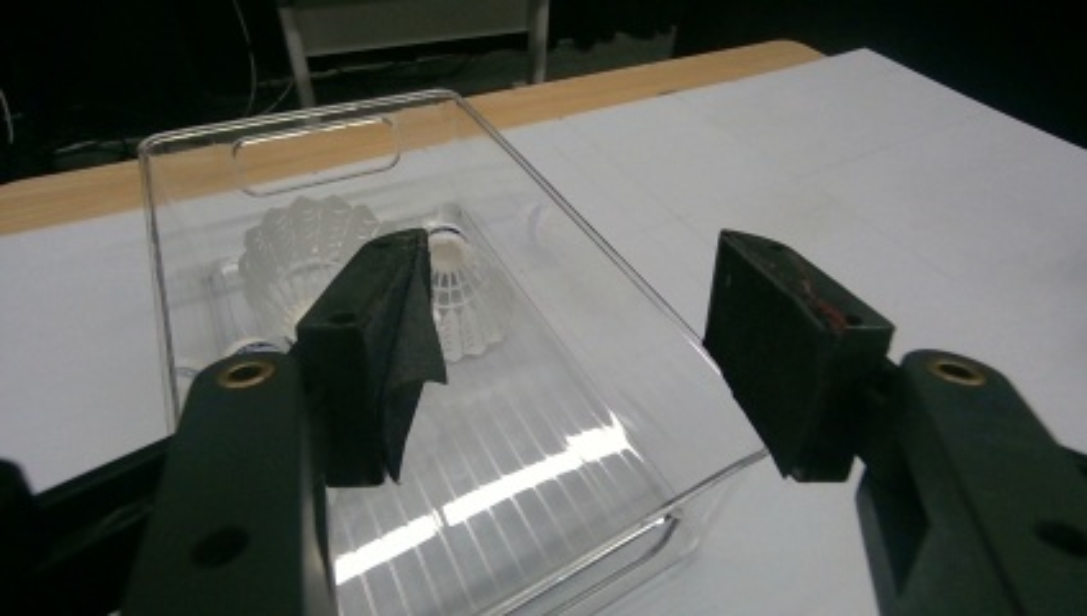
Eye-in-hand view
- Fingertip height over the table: 144mm.
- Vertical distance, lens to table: 218mm.
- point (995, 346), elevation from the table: 0mm.
